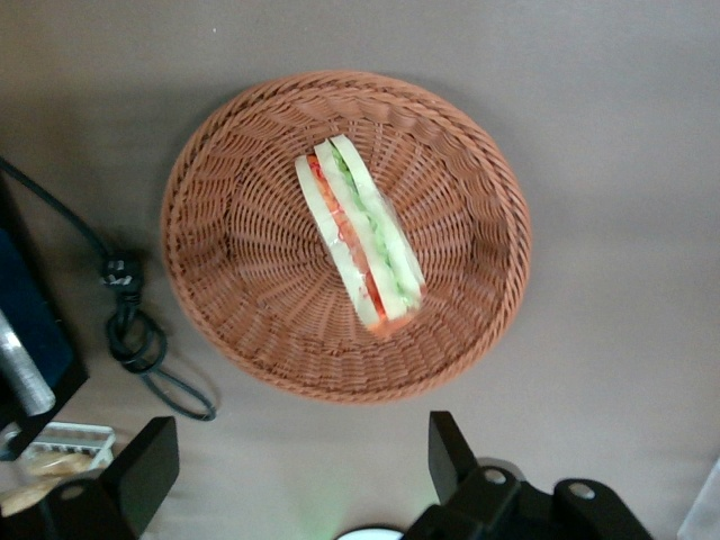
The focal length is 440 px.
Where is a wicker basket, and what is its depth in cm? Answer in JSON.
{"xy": [253, 275], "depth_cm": 40.5}
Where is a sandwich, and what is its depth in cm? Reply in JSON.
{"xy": [376, 261], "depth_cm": 28.3}
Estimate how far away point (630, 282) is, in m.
0.398
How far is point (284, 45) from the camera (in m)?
0.319
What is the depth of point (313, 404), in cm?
49.8
